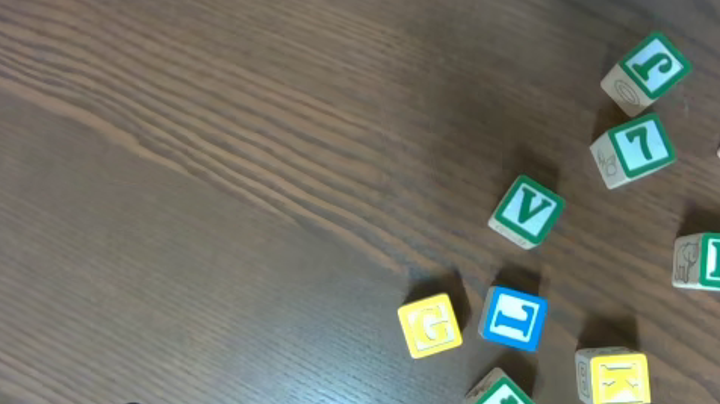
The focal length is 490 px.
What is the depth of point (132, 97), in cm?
33.1
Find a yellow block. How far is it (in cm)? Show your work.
Location: (427, 315)
Edges: (421, 299), (437, 351)
Size in pixels = sqrt((437 - 421)**2 + (351 - 299)**2) = 54 px
Actual size ~ 3.0 cm
Depth = focal length * actual size / size in pixels = 490 * 3.0 / 54 = 27.2 cm
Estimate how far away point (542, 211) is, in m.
0.273
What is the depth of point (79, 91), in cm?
33.5
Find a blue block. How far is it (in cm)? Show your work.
Location: (513, 315)
Edges: (484, 311), (541, 326)
Size in pixels = sqrt((541 - 484)**2 + (326 - 311)**2) = 59 px
Actual size ~ 3.2 cm
Depth = focal length * actual size / size in pixels = 490 * 3.2 / 59 = 26.6 cm
